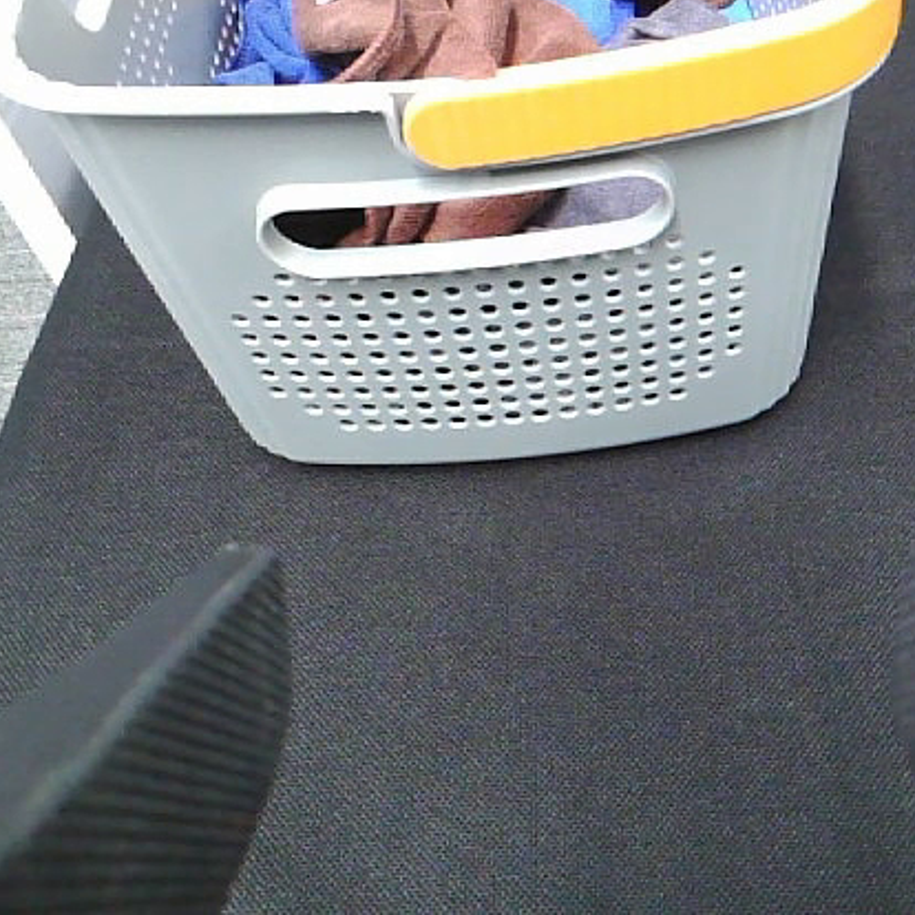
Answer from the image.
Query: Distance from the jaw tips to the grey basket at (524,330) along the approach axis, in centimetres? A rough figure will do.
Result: Close to 23 cm.
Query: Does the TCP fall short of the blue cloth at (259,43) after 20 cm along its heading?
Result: yep
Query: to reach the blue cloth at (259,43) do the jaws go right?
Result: nope
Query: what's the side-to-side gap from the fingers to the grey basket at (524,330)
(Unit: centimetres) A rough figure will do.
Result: Estimate: 2 cm left.
